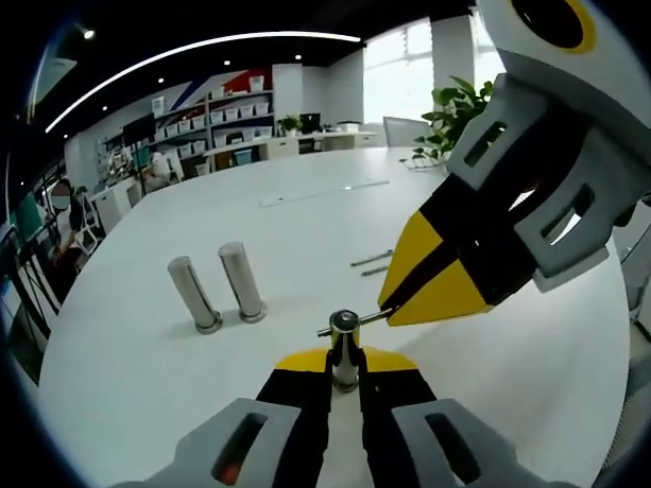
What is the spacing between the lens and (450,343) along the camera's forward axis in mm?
137

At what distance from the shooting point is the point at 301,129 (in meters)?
3.213

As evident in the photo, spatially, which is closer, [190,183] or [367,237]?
[367,237]

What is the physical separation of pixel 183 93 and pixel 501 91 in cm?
601.3

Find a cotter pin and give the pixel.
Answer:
(373,317)

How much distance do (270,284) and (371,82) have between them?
446.6cm

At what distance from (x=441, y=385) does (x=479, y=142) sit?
0.141 meters

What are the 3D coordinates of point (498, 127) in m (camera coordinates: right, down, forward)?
(0.071, -0.050, 0.063)

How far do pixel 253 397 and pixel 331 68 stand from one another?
6078 mm

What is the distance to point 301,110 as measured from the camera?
4.658 metres

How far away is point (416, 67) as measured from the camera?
232.6 centimetres

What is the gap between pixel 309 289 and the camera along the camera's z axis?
0.671 feet

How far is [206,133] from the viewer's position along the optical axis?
392.8 centimetres

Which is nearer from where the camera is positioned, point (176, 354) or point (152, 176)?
point (176, 354)

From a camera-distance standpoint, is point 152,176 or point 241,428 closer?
point 241,428

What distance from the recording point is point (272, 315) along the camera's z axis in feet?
0.585

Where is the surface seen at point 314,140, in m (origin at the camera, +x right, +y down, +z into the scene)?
(-0.212, -1.884, 3.794)

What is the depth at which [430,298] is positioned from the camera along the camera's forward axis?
0.078 m
